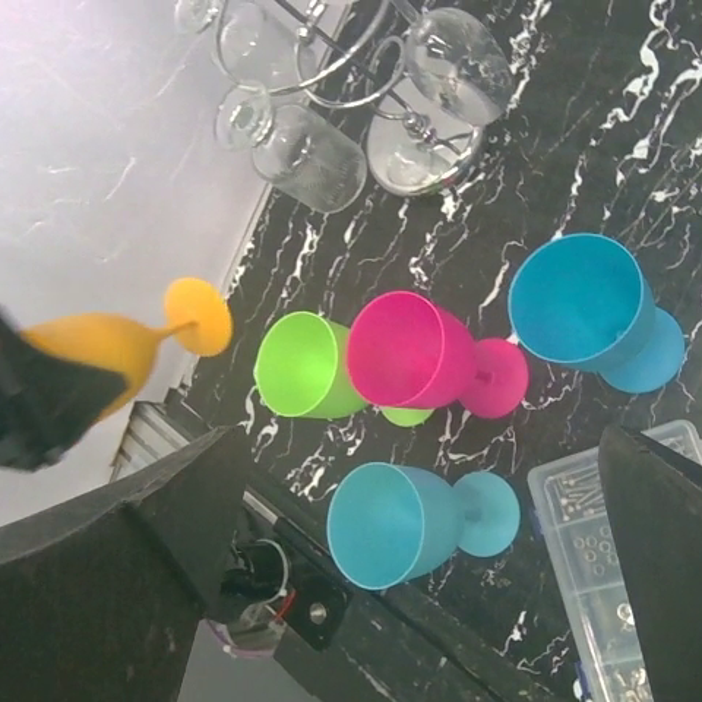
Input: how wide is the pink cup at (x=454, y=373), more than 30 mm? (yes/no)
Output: Yes
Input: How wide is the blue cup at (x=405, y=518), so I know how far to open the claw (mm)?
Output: 73
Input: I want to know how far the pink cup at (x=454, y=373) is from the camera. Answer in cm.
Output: 45
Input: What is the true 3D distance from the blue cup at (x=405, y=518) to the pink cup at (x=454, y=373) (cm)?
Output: 13
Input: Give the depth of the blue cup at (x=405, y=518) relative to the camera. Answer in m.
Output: 0.50
